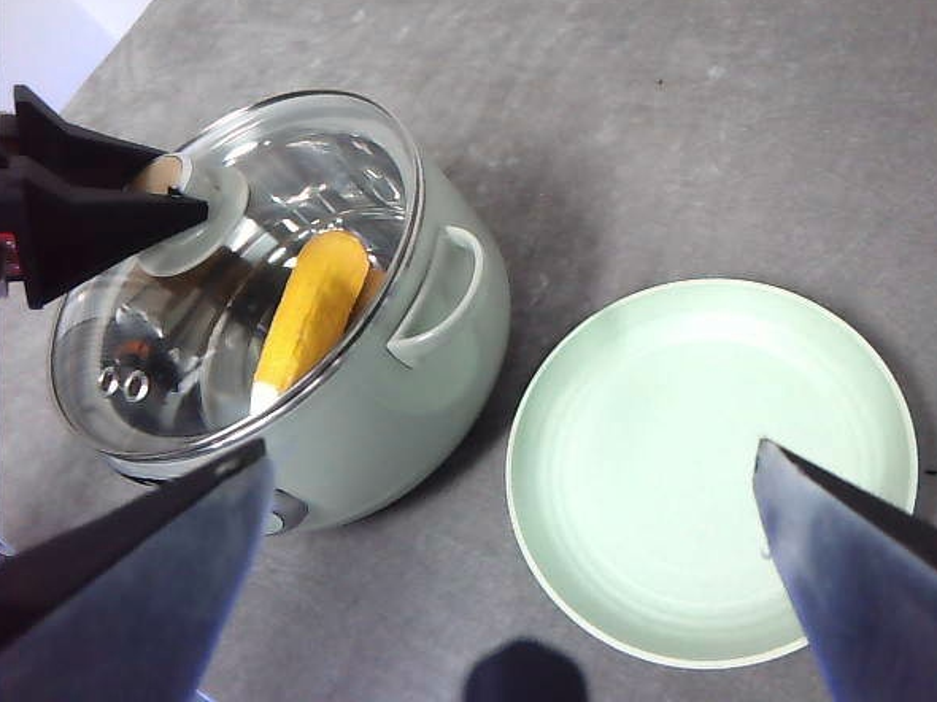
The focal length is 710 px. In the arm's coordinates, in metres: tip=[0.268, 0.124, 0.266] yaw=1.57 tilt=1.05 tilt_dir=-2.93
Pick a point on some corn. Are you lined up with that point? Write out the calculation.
Corn: at (313, 310)
Going straight down, the gripper lands at: (697, 696)
Gap right in the image ≈ -0.185 m
Gap up in the image ≈ 0.198 m
Image right, in the arm's axes = (cos(yaw), sin(yaw)) = (cos(1.57), sin(1.57)) = (0.001, 1.000)
Image up, in the arm's axes = (-sin(yaw), cos(yaw)) = (-1.000, 0.001)
Move = gap right × image right + gap up × image up = -0.185 × (0.001, 1.000) + 0.198 × (-1.000, 0.001) = (-0.198, -0.185) m
Target = tip + move = (0.268, 0.124) + (-0.198, -0.185) = (0.070, -0.061) m
Length of the move = √((-0.198)² + (-0.185)²) = 0.271 m
Lined up (within 0.02 m)? 0.271 ≥ 0.02, so no
